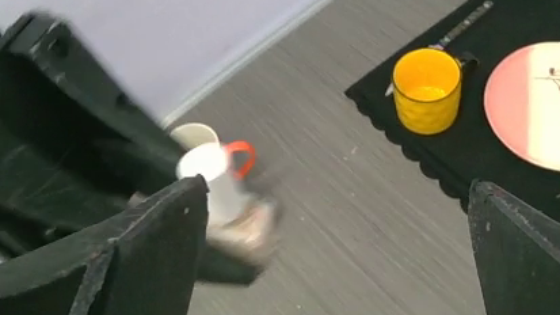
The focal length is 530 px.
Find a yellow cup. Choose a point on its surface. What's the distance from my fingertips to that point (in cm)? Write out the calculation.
Where the fingertips would meet: pixel (333, 190), depth ≈ 14.9 cm
Yellow cup: pixel (427, 75), depth ≈ 72.6 cm
Ahead = object depth − fingertip depth = 72.6 − 14.9 = 57.7 cm
Right of the fingertips ≈ 11.8 cm
Down from the fingertips ≈ -8.7 cm
Distance = √(ahead² + right² + down²) = √(57.7² + 11.8² + (-8.7)²) = 59.5 cm
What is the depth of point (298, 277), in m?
0.65
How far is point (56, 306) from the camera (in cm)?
7.4
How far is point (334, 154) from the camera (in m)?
0.74
